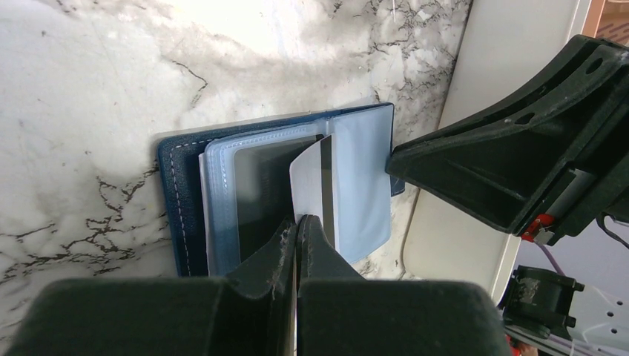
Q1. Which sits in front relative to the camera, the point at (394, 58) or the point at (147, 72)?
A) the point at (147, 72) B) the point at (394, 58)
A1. A

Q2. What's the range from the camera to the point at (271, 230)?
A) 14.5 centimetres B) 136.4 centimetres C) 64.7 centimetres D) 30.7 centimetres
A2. A

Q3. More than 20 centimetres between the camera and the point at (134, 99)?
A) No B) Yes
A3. A

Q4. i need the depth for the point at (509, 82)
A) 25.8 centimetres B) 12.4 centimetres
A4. A

